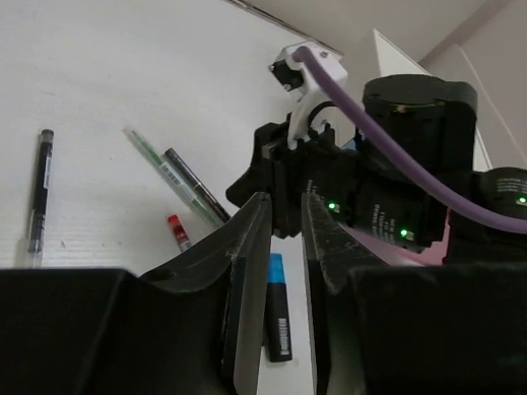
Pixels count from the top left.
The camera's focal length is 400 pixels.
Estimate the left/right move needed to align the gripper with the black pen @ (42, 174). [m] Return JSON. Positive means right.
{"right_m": -0.203}
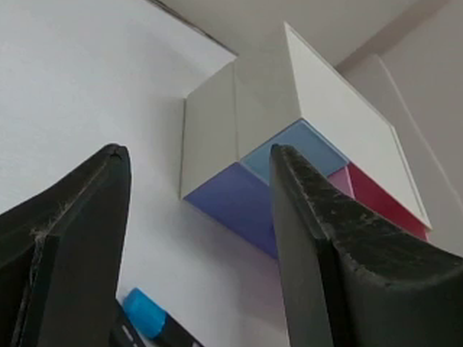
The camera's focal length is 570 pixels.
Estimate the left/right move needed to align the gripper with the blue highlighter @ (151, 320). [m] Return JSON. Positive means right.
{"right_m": -0.048}
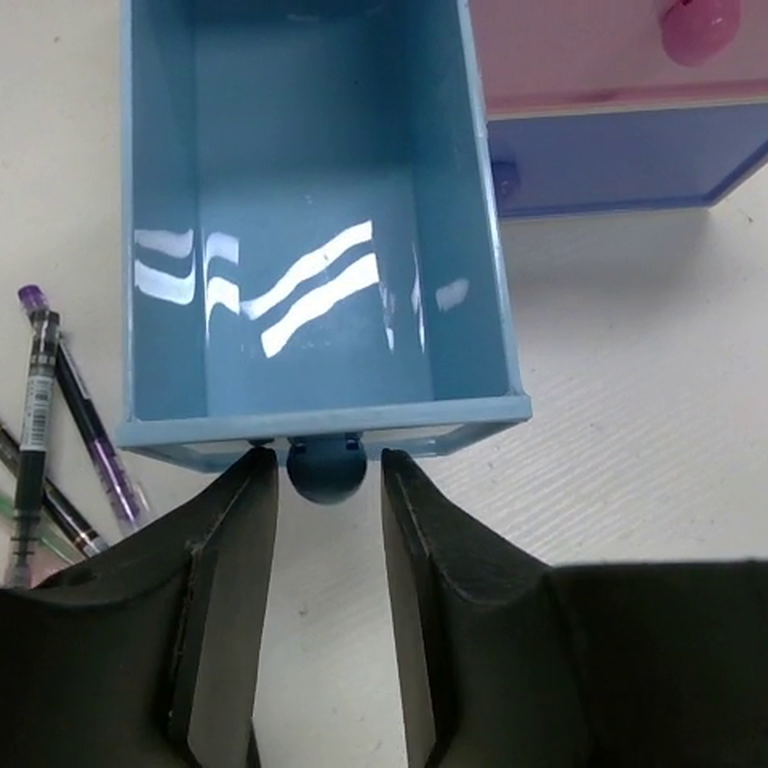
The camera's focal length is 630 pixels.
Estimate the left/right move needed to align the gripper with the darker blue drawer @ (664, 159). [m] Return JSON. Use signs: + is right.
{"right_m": 0.134}
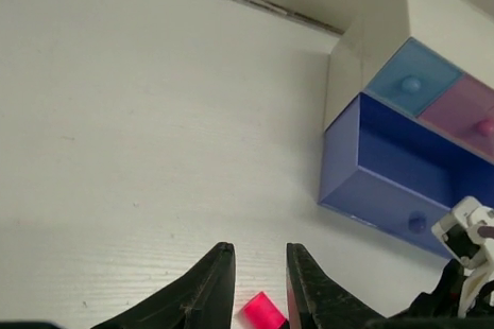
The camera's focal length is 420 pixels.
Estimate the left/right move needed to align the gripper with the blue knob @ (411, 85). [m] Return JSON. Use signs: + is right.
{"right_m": 0.152}
